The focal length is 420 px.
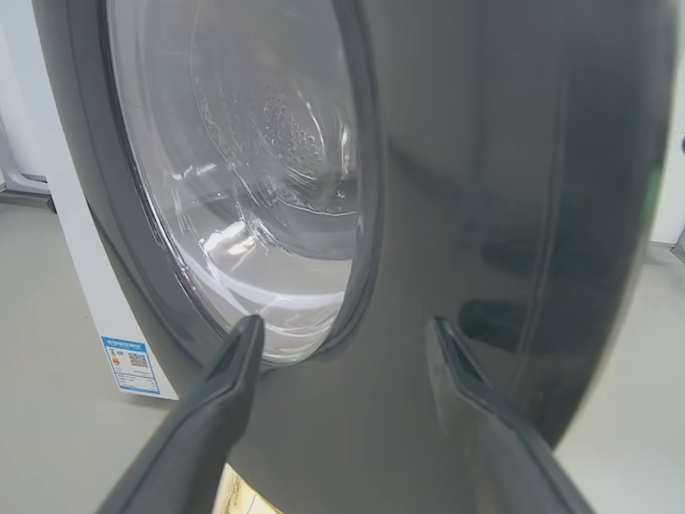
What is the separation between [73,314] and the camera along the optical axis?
81.5 centimetres

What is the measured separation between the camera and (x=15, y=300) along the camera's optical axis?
2.756 ft

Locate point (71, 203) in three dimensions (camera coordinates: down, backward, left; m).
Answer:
(-0.058, -0.456, 0.293)

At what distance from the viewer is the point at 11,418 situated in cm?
61.0

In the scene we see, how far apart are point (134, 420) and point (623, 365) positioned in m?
0.859

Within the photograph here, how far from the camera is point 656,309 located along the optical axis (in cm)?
96.6

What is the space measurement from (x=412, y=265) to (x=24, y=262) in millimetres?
1119

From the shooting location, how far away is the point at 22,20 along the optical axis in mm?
359

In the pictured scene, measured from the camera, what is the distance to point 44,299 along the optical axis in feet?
2.785

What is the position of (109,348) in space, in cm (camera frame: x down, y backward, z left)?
(12.7, -58.1, 32.2)

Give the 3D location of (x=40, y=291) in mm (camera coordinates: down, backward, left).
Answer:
(72, -873, 629)

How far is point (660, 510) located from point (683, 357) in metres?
0.393

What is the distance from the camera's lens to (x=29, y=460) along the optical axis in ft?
1.824

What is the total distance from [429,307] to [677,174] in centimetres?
117.8

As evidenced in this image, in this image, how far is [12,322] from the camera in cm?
78.6

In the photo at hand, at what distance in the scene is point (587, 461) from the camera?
2.005 ft
